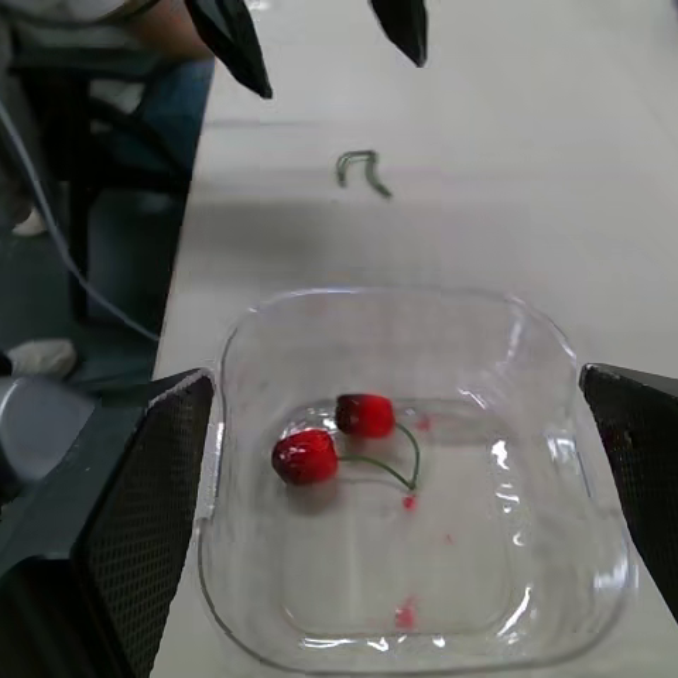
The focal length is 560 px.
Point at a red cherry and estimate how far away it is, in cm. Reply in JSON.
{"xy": [304, 458], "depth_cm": 26.9}
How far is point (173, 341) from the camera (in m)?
0.340
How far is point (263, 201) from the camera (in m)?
0.412
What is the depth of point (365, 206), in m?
0.408
